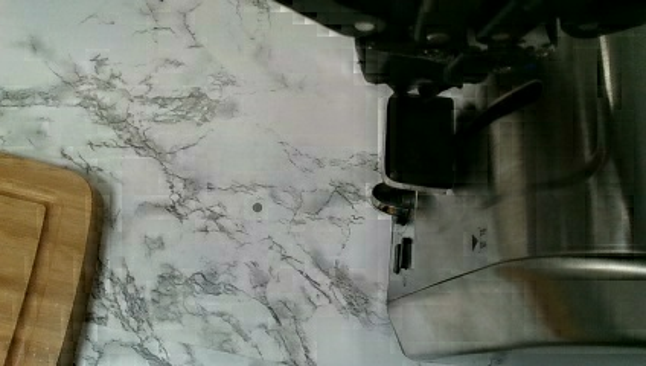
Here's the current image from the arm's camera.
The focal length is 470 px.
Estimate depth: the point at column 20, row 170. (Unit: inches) Roughly 10.7 inches from the viewpoint.
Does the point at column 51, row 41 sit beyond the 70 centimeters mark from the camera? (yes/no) No.
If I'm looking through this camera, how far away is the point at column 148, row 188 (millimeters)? Maybe 296 millimeters.
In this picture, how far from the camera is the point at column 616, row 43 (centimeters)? 14.0 centimeters.
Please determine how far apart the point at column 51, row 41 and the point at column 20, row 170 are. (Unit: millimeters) Best guess: 106 millimeters.
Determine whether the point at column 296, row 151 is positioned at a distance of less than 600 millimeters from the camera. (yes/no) Yes.
